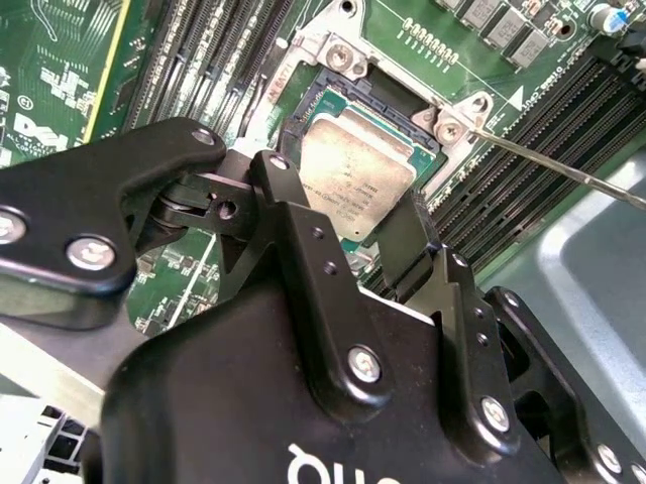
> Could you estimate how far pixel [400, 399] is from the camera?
That's 73 mm.
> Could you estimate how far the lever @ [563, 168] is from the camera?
That's 105 mm.
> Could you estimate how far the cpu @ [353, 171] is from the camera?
That's 147 mm.
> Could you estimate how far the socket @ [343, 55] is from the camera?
That's 128 mm.
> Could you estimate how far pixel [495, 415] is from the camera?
That's 73 mm.
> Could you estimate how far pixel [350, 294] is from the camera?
That's 79 mm.
